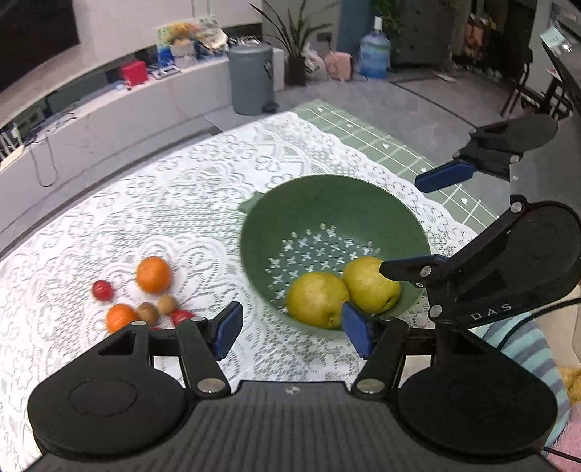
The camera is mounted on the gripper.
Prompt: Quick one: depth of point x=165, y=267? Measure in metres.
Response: 0.302 metres

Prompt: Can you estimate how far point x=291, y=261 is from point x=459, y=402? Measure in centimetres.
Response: 30.2 centimetres

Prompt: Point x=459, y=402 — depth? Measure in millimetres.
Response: 46 millimetres

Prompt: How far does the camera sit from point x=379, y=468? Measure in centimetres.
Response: 3.5 centimetres

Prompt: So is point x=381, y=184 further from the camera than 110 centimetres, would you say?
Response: Nope

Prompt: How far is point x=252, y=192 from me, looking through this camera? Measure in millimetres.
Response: 423 millimetres

